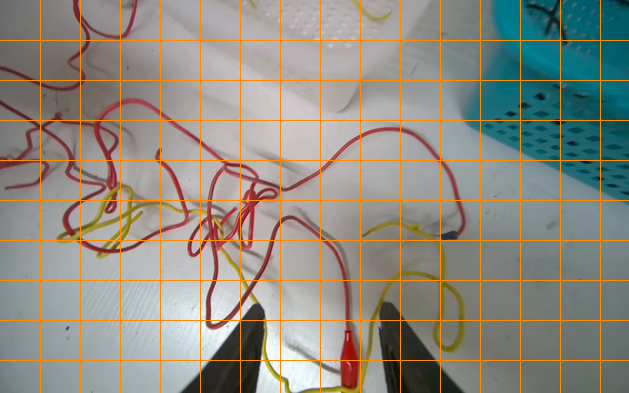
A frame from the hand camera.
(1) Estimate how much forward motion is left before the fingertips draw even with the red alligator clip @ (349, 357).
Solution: That'd be 0.032 meters.
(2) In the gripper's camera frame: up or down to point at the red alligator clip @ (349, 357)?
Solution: Nudge it down.
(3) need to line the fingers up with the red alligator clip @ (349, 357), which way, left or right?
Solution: Looks like right.
